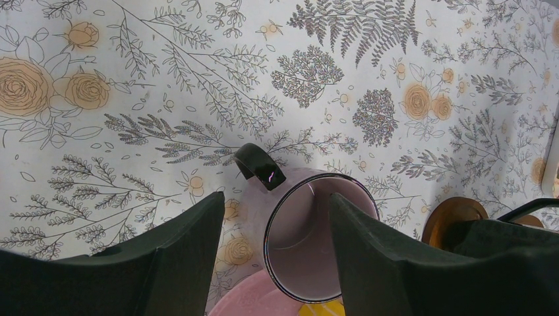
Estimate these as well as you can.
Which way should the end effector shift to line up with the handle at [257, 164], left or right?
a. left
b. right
a
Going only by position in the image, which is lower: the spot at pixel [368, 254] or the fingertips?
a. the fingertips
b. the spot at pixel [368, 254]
b
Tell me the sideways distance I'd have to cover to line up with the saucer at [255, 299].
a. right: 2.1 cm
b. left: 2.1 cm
b
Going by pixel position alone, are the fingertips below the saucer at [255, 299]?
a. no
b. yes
a
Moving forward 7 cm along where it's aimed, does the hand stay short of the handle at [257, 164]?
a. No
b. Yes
a
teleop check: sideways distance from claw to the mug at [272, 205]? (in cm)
Left: 0.3 cm
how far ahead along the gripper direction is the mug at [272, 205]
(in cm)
1.1 cm
